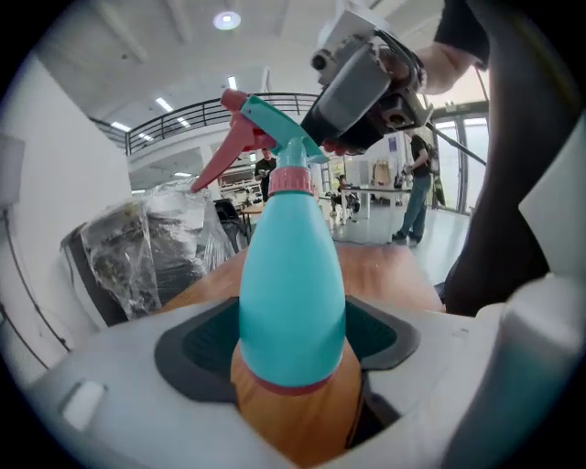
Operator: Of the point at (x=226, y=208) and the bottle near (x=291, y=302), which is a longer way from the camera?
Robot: The point at (x=226, y=208).
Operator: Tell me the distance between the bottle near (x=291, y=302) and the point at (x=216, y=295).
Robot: 318 mm.
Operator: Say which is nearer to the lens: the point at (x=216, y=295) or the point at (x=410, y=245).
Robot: The point at (x=216, y=295).
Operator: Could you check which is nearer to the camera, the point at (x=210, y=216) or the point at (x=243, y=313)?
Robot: The point at (x=243, y=313).
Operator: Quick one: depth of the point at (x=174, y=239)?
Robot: 394 mm.
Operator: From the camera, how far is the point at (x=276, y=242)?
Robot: 72 mm.
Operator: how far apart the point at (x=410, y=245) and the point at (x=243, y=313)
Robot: 2336 mm.
